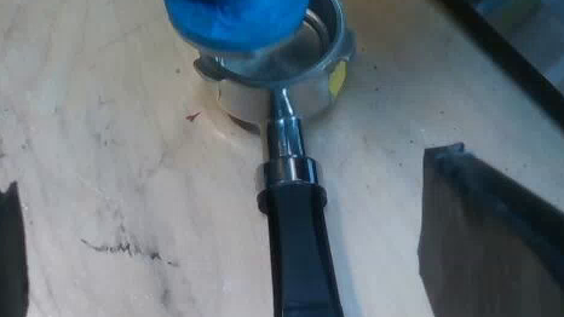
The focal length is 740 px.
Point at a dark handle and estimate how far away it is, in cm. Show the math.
Location: (306, 301)
Edge pixels: (272, 264), (331, 256)
Apparent size = sqrt((331 - 272)^2 + (264 - 256)^2) = 60 px
Real size: about 2.1 cm
Depth = focal length * real size / apparent size = 740 * 2.1 / 60 = 25.9 cm
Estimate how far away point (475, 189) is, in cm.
9.3
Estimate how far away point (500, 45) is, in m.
0.320
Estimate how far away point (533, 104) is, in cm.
30.6
